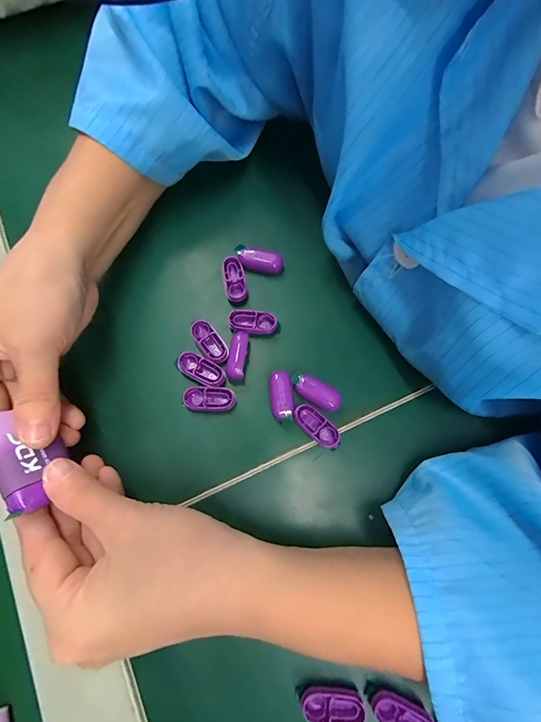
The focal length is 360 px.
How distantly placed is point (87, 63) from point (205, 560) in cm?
31.4

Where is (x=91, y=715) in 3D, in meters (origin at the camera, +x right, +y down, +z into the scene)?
(-0.098, 0.193, 0.196)

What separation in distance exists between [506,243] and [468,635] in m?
0.164

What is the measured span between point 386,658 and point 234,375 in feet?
0.542

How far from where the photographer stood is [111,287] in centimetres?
25.8

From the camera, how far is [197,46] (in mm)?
218

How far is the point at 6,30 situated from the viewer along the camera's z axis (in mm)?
331

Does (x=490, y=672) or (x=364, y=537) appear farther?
(x=364, y=537)

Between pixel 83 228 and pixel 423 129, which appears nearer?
pixel 423 129

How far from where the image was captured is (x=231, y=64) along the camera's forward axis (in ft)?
0.802

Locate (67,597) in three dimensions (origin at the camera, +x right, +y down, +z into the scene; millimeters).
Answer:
(-82, 96, 145)

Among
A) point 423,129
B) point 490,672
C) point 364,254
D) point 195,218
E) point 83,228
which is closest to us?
point 490,672

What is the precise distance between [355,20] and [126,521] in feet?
0.816

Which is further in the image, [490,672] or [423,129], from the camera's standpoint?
[423,129]

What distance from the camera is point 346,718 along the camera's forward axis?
0.189m

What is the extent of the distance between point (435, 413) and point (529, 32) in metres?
0.198

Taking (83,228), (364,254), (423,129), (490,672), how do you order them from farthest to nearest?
(364,254) → (83,228) → (423,129) → (490,672)

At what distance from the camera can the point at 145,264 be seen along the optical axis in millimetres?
271

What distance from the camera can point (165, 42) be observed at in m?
0.238

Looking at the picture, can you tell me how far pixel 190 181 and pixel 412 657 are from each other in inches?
12.78

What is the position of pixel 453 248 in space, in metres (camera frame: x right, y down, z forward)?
(0.086, -0.053, 0.168)

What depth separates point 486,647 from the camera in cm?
14.4

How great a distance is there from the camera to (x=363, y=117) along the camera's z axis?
0.173 m
